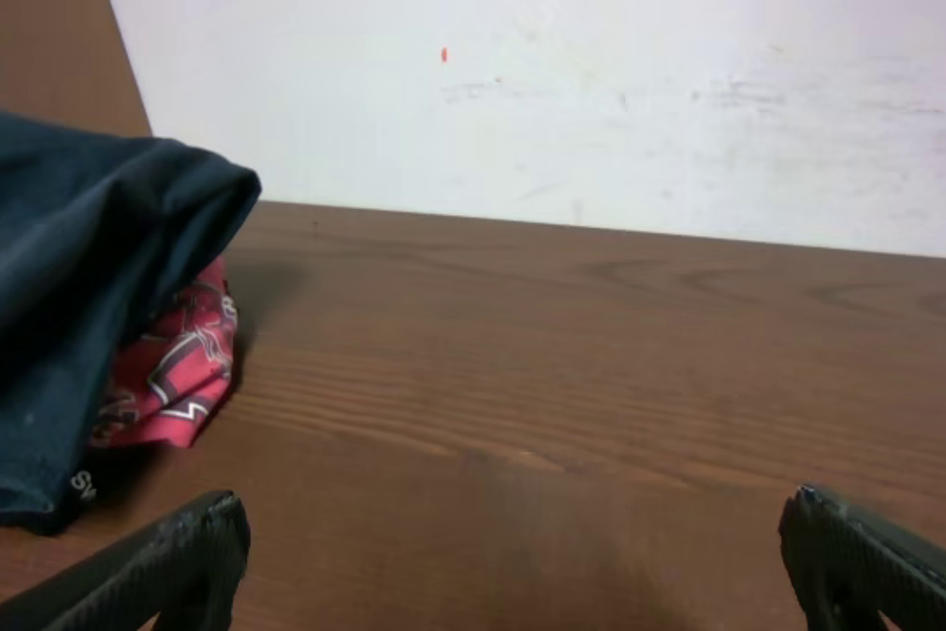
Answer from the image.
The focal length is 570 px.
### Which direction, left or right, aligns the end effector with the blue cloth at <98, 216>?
left

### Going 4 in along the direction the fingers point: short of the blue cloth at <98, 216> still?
yes

